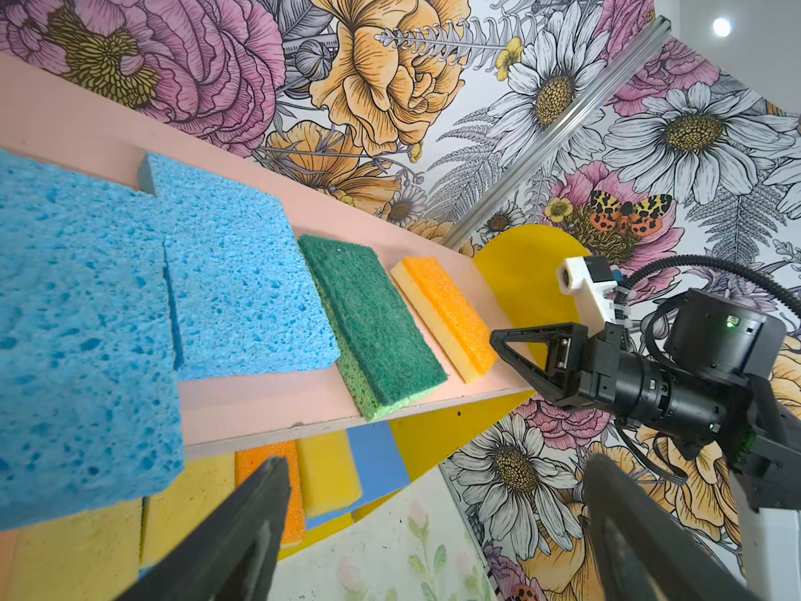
Toward the green sponge at pixel (390, 369): must the blue sponge at pixel (246, 305) shift left or right in the frame?
[A] left
[B] right
B

Would the gripper's fingertips stop short of the blue sponge at pixel (246, 305) on a forward move of 16cm?
[A] Yes
[B] No
B

